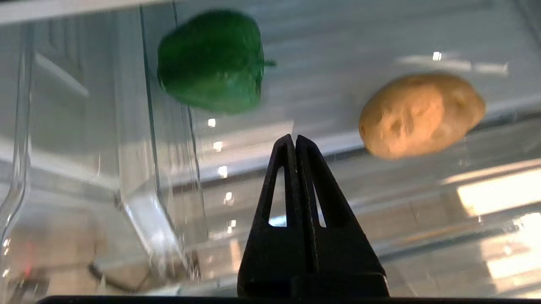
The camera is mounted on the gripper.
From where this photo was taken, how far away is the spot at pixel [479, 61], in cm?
It's about 28.4 cm away.

